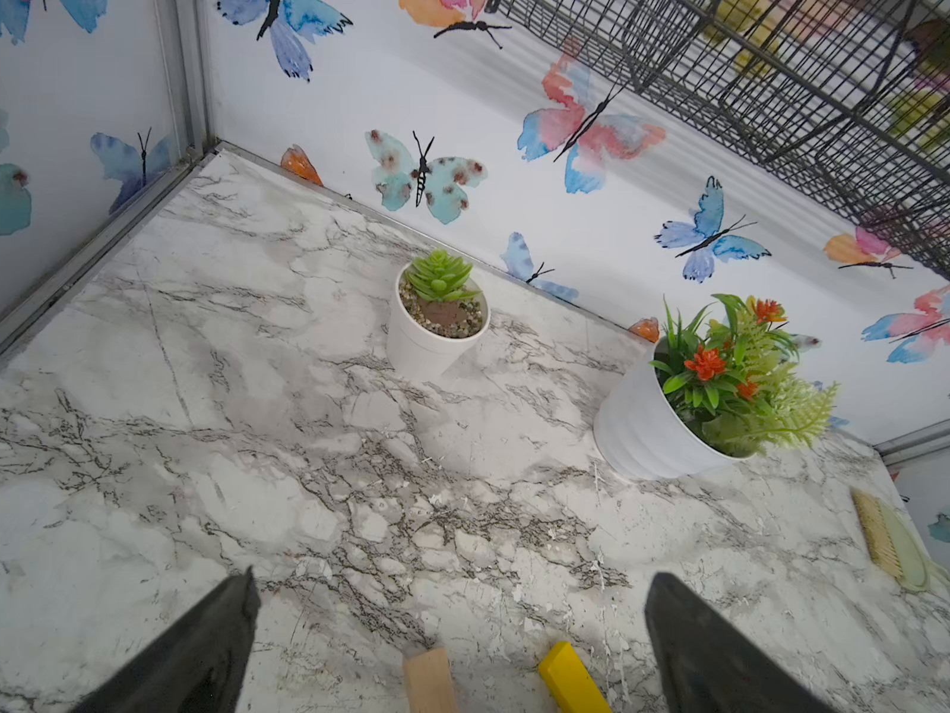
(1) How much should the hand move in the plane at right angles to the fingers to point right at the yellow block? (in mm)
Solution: Right: 93 mm, down: 252 mm
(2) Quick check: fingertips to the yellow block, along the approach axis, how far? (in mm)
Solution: About 115 mm
